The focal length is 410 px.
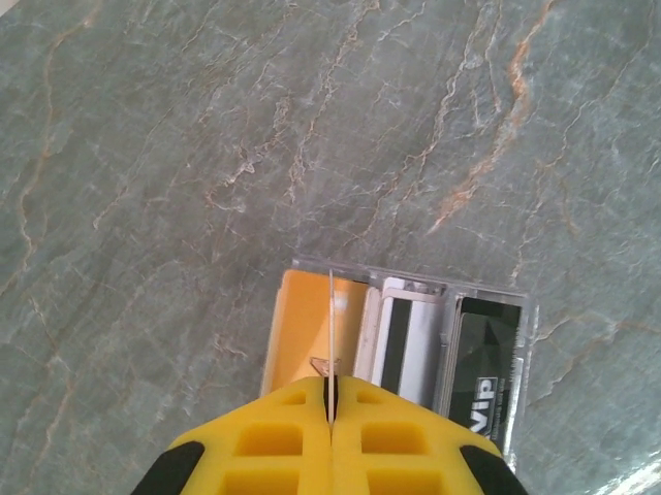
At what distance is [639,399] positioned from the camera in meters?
0.199

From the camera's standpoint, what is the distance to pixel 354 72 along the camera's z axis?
244 millimetres

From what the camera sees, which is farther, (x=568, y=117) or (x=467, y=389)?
(x=568, y=117)

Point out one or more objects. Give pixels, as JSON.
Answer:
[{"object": "thin pale card", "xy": [332, 344]}]

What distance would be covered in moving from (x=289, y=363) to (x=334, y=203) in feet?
0.338

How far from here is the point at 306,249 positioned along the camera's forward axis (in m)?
0.237

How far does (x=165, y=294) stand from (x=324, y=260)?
0.334 feet

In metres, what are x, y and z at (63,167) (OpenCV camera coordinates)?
(-0.178, -0.055, 0.274)

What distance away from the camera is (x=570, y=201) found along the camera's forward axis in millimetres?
214

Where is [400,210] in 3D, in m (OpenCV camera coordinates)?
(0.042, -0.021, 0.230)

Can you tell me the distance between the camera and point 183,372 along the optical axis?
24.3 cm

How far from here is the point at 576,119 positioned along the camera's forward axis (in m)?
0.218

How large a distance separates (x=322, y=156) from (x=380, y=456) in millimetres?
201

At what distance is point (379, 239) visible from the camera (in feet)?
0.756

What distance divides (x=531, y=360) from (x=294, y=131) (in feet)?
0.604

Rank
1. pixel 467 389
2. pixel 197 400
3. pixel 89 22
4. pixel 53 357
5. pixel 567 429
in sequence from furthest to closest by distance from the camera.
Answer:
1. pixel 89 22
2. pixel 53 357
3. pixel 197 400
4. pixel 567 429
5. pixel 467 389

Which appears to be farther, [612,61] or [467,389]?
[612,61]

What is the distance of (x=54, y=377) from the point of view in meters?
0.258
